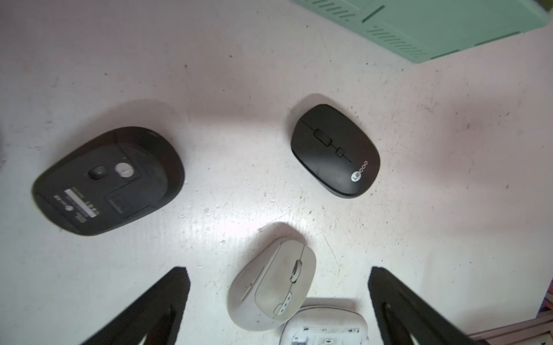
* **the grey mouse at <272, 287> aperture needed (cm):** 6
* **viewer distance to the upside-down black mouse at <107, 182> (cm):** 13
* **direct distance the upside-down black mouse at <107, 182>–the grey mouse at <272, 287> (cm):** 15
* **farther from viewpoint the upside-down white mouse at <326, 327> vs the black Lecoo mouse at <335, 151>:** upside-down white mouse
